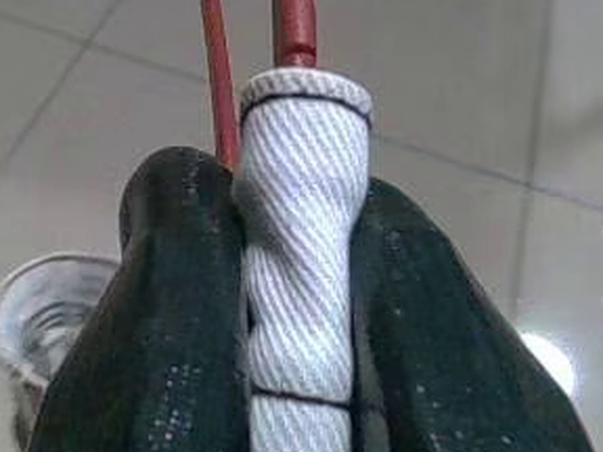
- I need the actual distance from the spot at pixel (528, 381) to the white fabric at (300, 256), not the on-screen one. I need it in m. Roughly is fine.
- about 0.02 metres
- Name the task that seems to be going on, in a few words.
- Gripping a ribbed, cord-like object
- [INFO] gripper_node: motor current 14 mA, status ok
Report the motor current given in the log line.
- The motor current is 14 mA.
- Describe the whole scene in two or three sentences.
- Two dark, glossy gripper fingers are on either side of a pale object with slanting ridges. Two reddish rod-like pieces extend toward the top of the view, and part of a shiny, round-rimmed container shows at the left. Behind everything is a light tiled surface with a bright reflection at the right.
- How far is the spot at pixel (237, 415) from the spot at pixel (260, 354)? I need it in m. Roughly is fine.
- about 0.01 metres
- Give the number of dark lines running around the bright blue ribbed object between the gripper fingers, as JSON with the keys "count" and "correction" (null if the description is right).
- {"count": 2, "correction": "The ribbed object is white, not bright blue."}
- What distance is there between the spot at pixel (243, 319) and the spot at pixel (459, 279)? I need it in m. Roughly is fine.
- about 0.02 metres
